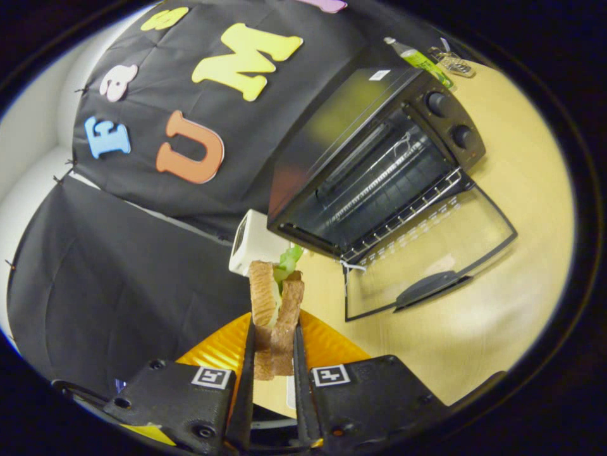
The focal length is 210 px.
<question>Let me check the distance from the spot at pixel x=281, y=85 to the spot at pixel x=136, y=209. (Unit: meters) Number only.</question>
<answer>0.878</answer>
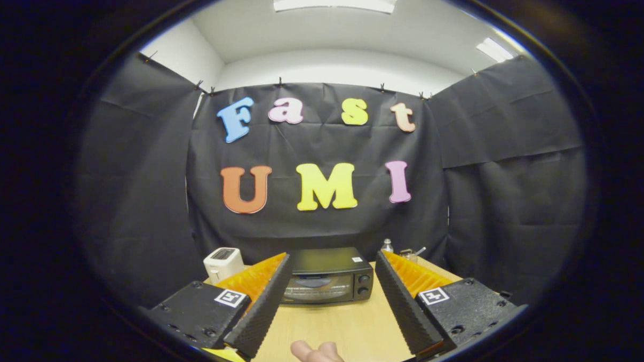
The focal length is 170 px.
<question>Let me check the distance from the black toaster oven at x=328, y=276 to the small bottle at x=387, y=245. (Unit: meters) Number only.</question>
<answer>0.352</answer>
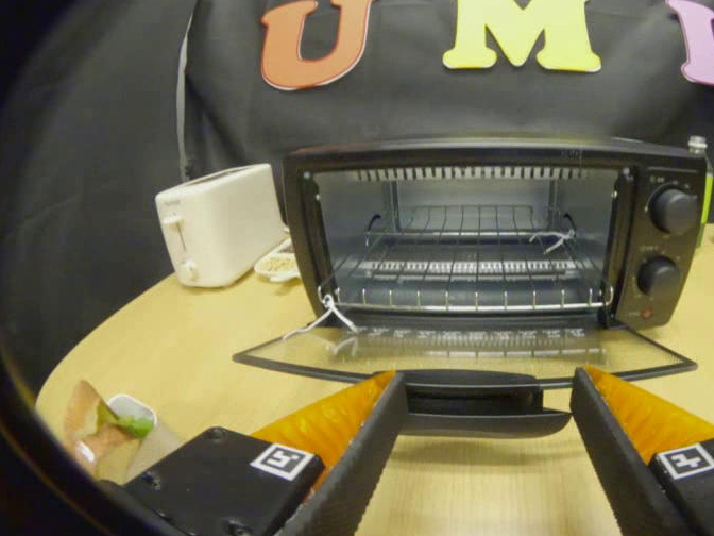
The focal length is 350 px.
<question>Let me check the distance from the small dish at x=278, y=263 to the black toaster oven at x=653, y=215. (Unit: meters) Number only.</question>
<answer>0.454</answer>
